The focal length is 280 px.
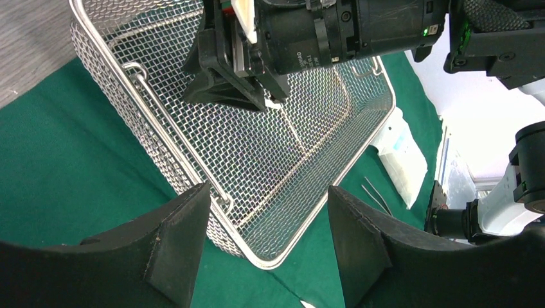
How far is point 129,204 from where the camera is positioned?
0.227 m

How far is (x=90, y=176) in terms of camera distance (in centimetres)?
21.3

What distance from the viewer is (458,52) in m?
0.153

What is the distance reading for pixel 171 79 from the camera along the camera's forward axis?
26.8cm

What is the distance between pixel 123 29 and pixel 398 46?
225 millimetres

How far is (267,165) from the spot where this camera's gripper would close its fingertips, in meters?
0.180

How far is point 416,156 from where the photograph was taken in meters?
0.505

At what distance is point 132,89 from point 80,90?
0.072 m

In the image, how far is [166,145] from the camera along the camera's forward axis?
187mm

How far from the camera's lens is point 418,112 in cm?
65.1

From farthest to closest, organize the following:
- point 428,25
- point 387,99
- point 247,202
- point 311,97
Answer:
point 387,99 → point 311,97 → point 247,202 → point 428,25

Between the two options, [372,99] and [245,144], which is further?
[372,99]

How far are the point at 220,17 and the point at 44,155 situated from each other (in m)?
0.159

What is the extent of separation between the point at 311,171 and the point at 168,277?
278 millimetres

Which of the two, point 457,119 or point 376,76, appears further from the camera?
point 457,119

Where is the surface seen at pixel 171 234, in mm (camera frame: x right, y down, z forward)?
(-33, 26, 92)

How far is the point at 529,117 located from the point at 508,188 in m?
0.434

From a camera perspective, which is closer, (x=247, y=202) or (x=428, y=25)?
(x=428, y=25)

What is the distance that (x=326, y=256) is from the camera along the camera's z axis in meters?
0.372

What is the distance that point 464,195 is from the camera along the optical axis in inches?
30.88

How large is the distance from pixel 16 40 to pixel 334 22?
22.2cm

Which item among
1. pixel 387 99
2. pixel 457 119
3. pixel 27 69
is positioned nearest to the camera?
pixel 27 69

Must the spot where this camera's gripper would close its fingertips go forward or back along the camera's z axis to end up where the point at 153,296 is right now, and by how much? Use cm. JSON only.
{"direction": "back", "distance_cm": 7.1}

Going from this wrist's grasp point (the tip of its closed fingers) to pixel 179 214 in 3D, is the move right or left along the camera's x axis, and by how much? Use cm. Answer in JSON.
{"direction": "left", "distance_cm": 3.1}

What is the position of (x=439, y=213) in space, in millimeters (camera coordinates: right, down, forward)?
(359, 125, 593)

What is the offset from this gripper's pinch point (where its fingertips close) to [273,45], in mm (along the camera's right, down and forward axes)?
(3, -89, 30)

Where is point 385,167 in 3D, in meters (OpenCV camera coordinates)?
(0.207, 0.021, 0.504)
